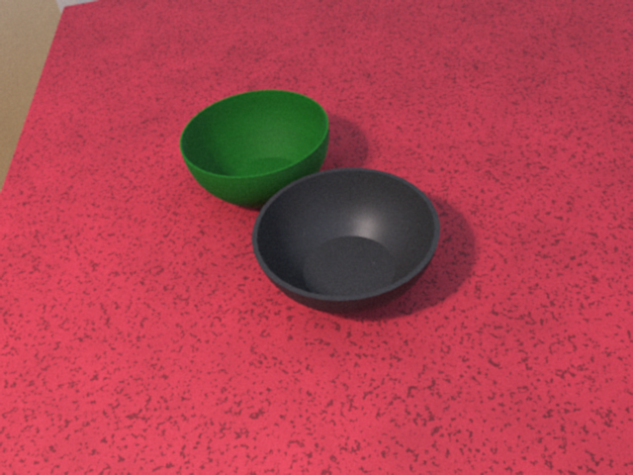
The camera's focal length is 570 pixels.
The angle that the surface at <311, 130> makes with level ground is 66°.
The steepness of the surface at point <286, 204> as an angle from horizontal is 74°.
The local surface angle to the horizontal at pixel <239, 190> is 81°.
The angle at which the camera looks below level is 45°.
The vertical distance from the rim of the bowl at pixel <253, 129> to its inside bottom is 4.6 centimetres.
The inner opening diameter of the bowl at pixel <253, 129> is 10.2 centimetres.
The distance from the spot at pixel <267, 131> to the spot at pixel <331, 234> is 11.9 centimetres.
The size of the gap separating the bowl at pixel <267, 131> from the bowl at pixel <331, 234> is 0.6 centimetres.
